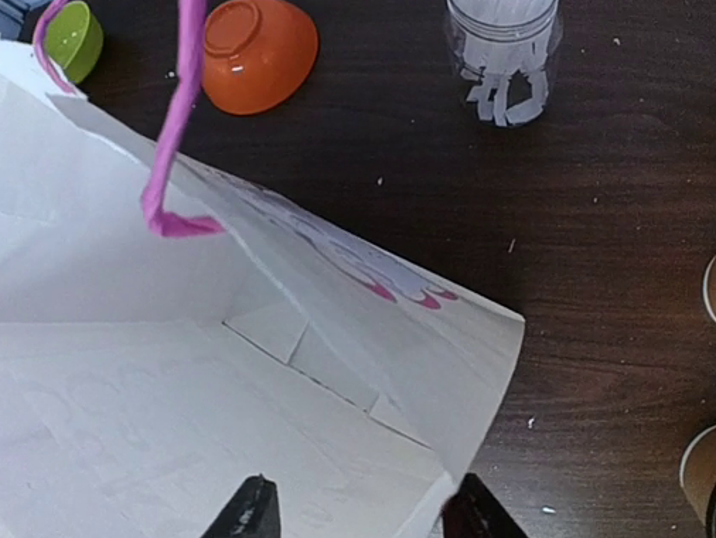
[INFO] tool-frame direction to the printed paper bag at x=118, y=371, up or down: down
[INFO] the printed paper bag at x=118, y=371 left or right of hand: left
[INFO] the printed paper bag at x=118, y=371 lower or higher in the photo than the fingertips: higher
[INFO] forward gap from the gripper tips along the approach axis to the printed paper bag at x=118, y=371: 10.6 cm
